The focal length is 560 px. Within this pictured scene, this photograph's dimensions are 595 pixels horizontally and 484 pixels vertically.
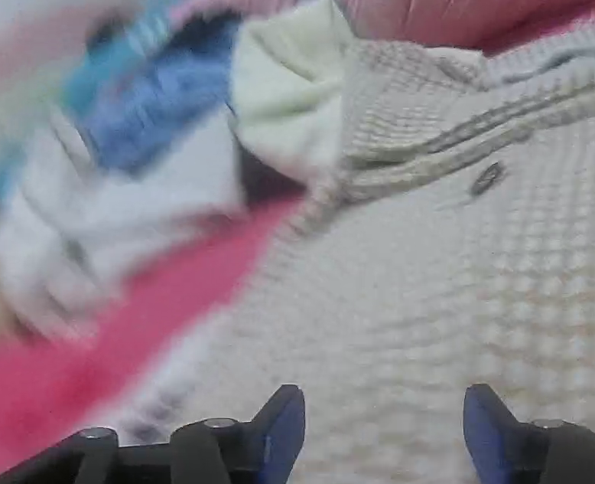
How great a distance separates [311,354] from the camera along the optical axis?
0.882 feet

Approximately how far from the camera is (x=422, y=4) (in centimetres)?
71.4

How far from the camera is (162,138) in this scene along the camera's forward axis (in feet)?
2.187

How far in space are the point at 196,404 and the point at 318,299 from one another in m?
0.089

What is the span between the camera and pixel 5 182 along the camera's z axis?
97.8 cm

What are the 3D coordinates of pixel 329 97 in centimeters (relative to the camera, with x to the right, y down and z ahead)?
(3.0, -14.8, 57.7)

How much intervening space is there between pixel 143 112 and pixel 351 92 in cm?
29.3

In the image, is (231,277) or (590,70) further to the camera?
(231,277)

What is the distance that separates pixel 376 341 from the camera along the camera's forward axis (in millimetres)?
244

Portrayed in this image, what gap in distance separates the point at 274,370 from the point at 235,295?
0.453ft

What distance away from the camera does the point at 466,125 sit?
0.403 metres

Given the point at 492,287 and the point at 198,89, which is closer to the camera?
the point at 492,287

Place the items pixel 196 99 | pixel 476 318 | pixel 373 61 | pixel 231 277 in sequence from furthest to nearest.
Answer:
pixel 196 99, pixel 373 61, pixel 231 277, pixel 476 318

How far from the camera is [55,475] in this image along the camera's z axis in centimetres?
8.1

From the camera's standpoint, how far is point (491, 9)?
70.5 cm

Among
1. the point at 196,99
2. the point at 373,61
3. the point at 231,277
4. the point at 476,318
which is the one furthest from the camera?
the point at 196,99

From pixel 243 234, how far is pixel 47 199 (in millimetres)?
271

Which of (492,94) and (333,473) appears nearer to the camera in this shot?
(333,473)

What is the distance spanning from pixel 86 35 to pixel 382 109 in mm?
1491

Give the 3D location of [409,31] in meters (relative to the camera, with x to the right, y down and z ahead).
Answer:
(0.147, -0.291, 0.742)

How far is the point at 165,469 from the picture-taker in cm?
8.5

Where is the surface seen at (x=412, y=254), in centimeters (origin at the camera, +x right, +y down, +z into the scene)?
(6.2, 0.7, 30.5)

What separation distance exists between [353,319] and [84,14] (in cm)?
177.3
